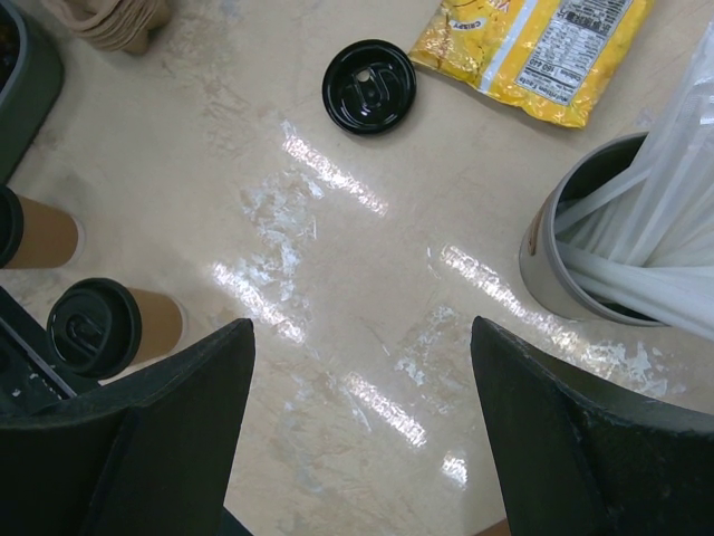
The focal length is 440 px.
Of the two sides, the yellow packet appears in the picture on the right.
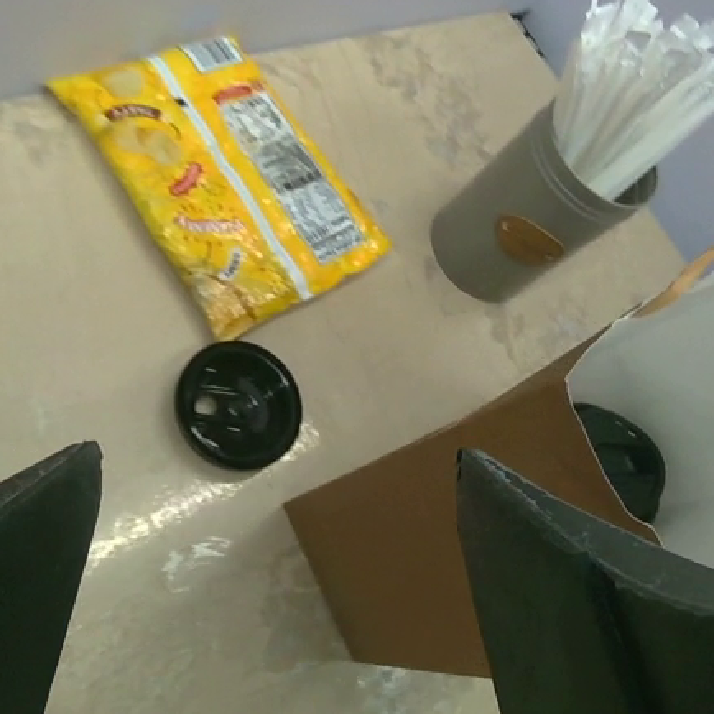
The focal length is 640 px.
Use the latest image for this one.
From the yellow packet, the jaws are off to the right as seen in the photo.
